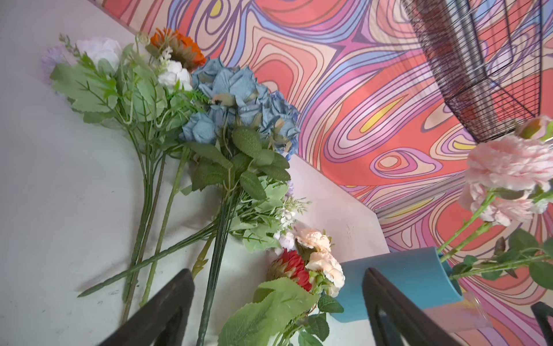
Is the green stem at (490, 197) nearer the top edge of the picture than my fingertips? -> yes
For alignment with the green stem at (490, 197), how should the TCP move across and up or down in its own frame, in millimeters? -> right 290 mm, down 61 mm
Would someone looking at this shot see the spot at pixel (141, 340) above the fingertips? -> no
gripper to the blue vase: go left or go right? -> right
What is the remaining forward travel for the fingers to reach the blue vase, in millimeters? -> 139 mm
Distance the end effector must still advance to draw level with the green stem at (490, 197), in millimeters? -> 153 mm
